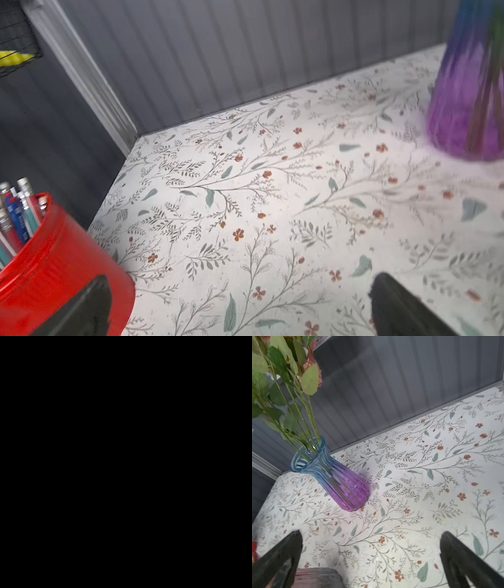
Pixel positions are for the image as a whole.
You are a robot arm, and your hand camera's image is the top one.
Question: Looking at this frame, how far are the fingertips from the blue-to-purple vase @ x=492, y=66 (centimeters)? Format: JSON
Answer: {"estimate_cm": 31.9}

